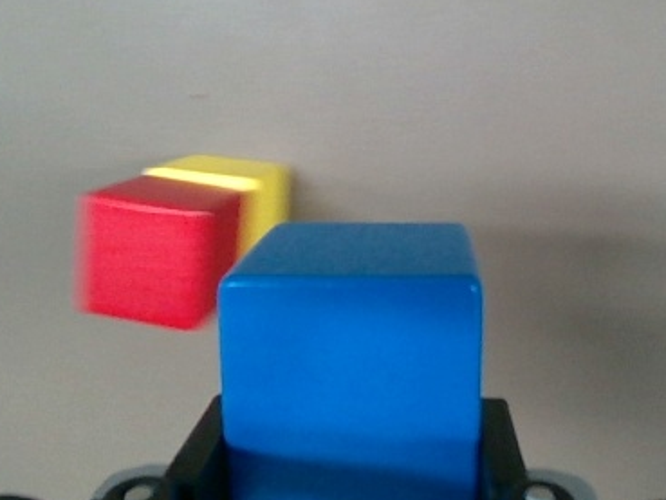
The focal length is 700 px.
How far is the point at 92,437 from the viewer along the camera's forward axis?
420mm

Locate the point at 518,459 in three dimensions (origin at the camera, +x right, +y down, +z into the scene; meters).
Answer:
(0.034, 0.038, 0.130)

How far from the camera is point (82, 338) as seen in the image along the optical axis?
0.405 meters

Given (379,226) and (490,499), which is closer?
(490,499)

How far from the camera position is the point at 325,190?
1.154 feet

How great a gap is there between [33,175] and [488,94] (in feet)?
0.796

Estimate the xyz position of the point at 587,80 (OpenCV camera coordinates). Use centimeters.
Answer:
(11.8, -7.9, 30.9)

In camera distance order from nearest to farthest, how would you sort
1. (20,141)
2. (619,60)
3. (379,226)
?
(379,226) → (619,60) → (20,141)

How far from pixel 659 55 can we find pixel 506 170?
88mm

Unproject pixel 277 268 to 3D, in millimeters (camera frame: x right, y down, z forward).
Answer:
(-10, 3, 135)

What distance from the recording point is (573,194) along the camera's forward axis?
1.065 feet

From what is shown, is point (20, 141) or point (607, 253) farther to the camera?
point (20, 141)

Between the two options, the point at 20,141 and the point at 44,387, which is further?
the point at 44,387

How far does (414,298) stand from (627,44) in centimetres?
23.6

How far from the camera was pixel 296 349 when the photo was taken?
0.427 ft

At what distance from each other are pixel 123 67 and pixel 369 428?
0.283 metres

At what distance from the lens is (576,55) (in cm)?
30.7

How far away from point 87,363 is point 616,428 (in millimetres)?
286

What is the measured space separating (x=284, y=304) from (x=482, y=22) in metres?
0.231

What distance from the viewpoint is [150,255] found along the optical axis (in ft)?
0.896

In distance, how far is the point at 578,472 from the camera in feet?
1.185

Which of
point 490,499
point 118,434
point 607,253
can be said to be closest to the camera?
point 490,499

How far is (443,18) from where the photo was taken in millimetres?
317
